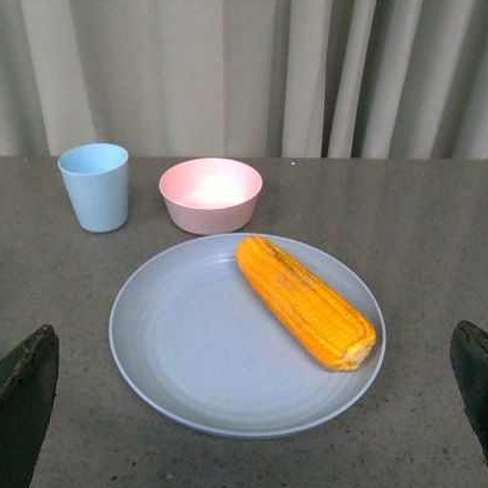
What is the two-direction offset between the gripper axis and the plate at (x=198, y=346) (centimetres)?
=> 2.2 to the left, then 21.5 down
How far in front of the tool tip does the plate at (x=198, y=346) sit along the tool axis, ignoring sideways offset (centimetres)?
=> 22.0
